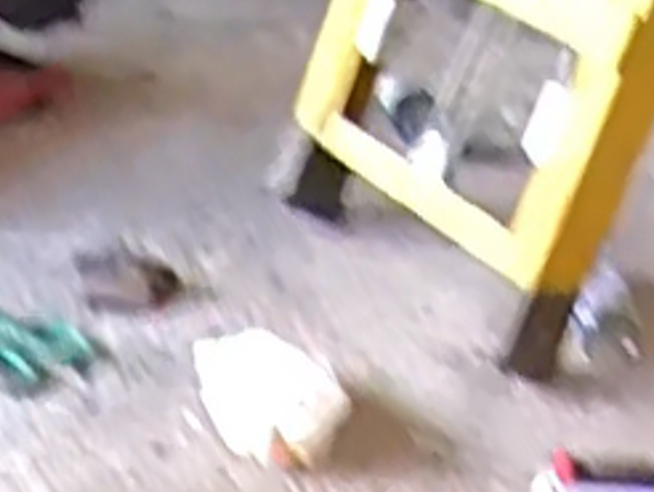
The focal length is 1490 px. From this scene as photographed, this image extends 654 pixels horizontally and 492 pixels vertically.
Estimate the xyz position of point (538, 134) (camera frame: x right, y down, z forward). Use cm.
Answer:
(20.2, -10.6, 142.1)

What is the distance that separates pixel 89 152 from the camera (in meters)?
1.88

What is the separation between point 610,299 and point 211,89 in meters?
0.77

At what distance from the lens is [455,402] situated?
1473 millimetres

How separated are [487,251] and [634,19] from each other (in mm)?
292

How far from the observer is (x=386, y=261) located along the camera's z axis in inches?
65.96

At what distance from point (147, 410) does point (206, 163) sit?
0.52m

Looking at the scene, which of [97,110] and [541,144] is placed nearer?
[541,144]

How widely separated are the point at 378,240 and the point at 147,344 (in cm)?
31.3

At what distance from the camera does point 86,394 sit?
1.45 meters

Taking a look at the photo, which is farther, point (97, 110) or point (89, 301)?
point (97, 110)

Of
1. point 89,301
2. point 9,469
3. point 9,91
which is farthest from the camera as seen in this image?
point 9,91

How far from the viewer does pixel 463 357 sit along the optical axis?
1.49m

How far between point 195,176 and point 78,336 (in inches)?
14.75

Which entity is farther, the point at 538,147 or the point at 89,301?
the point at 89,301

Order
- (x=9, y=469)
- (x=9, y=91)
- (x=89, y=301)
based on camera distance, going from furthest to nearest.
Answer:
1. (x=9, y=91)
2. (x=89, y=301)
3. (x=9, y=469)

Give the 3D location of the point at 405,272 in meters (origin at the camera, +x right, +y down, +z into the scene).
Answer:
(0.087, 0.030, 1.654)

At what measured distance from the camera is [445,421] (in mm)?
1466

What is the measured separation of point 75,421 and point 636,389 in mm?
557

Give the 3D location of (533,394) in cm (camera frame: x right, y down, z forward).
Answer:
(20.5, 14.8, 147.6)

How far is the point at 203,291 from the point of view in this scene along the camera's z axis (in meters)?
1.62

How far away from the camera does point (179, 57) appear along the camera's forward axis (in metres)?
2.21

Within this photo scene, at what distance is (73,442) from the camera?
4.505 ft
